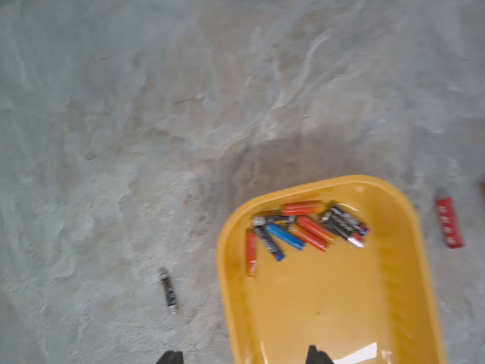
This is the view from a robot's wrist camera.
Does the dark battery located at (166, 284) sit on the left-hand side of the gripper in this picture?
Yep
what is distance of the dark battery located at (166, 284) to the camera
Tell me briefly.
Maybe 0.27 metres.
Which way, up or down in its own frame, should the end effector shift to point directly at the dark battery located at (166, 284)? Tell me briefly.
Move down.
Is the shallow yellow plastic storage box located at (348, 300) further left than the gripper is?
Nope
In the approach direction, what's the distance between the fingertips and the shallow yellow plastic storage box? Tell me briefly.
0.13 metres or so.
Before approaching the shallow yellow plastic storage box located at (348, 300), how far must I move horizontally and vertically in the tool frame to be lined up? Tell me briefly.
Go 0.10 metres right and 0.10 metres down.
